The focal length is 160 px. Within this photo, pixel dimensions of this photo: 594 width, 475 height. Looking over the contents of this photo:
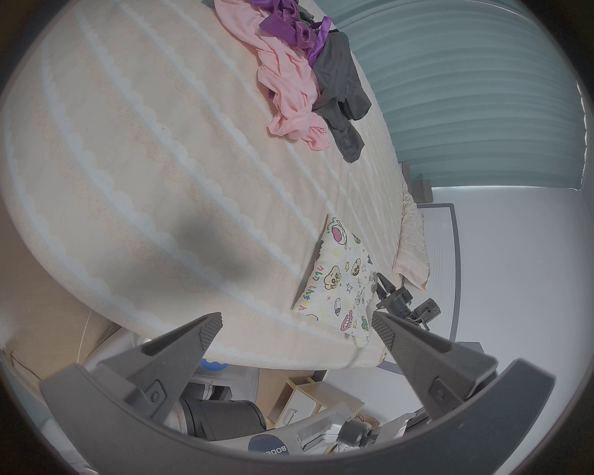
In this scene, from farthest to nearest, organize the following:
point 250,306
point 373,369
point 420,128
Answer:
point 420,128 → point 373,369 → point 250,306

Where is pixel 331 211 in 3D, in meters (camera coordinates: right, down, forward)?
(0.073, -0.054, 0.333)

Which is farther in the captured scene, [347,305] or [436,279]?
[436,279]

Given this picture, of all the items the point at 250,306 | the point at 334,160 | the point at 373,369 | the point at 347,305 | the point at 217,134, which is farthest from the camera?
the point at 373,369

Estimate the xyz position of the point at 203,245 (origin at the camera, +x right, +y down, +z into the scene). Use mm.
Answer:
(-100, 9, 158)

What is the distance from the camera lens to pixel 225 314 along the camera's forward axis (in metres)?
0.173

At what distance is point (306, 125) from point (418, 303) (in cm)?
124.9

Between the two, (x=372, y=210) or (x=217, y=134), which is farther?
(x=372, y=210)

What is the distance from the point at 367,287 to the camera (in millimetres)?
399

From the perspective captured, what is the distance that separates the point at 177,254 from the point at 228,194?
3.45 inches

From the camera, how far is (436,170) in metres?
1.277

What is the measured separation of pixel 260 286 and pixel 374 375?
116.1cm

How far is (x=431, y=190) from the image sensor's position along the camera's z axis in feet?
4.411

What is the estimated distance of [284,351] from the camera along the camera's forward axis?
0.242 metres

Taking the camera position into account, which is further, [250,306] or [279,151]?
[279,151]

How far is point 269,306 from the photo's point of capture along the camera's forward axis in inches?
8.68

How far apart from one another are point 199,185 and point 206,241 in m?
0.062

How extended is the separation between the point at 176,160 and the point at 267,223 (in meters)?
0.135

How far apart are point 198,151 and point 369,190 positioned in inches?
20.33

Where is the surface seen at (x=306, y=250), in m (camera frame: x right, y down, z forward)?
(0.016, 0.022, 0.277)

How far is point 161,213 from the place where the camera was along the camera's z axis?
125 millimetres

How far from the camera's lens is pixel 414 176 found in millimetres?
1504

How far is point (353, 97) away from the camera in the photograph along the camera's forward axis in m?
0.292
